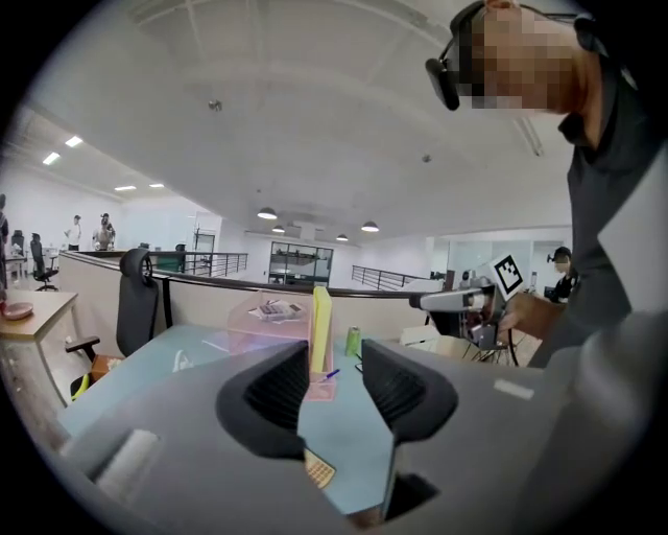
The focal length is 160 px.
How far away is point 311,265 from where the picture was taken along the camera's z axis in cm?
707.4

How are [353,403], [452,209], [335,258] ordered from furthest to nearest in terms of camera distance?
[335,258]
[452,209]
[353,403]

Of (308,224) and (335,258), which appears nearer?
(308,224)

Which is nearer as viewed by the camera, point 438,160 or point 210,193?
point 438,160

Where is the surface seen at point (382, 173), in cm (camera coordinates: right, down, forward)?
(105.8, -207.9, 325.2)

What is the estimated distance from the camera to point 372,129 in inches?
83.84

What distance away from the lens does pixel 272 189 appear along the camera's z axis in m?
4.380

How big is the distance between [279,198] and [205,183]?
250.6 centimetres

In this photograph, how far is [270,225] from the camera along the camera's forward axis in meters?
6.538

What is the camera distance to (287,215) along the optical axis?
6.276 metres

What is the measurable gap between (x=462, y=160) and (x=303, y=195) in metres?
4.294

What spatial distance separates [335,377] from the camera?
0.535m

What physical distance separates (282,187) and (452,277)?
5058 millimetres

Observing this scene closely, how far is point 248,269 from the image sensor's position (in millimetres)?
6537

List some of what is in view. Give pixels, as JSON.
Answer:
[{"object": "calculator", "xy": [319, 471]}]

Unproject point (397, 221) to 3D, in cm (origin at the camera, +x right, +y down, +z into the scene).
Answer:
(209.6, -149.8, 513.3)

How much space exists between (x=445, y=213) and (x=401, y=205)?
1301 mm

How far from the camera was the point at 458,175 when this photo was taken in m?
2.550
